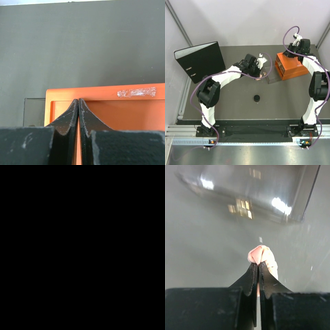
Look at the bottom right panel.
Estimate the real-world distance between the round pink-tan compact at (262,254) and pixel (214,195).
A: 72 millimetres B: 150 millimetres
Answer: B
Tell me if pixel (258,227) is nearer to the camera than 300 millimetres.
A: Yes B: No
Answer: A
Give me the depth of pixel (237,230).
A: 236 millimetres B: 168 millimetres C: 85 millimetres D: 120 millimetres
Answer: A
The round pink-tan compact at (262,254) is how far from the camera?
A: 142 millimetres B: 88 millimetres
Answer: A
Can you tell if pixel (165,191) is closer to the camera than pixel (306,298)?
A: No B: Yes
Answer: A
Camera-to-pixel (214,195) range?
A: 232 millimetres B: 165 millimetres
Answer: A
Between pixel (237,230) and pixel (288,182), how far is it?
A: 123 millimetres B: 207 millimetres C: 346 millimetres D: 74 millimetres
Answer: A
